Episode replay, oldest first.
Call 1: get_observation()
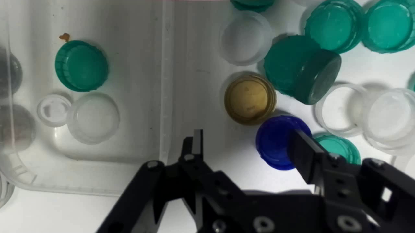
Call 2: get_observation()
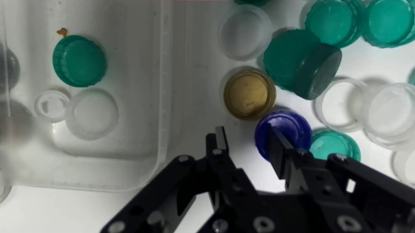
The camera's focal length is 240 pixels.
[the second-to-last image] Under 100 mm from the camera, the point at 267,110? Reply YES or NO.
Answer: NO.
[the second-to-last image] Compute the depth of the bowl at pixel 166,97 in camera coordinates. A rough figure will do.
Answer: 198 mm from the camera.
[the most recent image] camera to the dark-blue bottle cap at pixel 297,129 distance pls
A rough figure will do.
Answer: Depth: 186 mm.
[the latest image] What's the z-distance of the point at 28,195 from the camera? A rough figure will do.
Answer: The depth is 220 mm.
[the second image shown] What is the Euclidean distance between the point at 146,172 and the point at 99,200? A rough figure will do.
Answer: Around 56 mm, point to point.
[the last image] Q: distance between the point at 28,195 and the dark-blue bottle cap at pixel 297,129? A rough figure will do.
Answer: 246 mm or so.
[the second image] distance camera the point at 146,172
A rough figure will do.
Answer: Close to 201 mm.
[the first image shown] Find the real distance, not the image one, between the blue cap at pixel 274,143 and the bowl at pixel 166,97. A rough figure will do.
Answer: I'd say 95 mm.
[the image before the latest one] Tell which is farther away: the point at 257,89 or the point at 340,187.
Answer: It would be the point at 257,89.
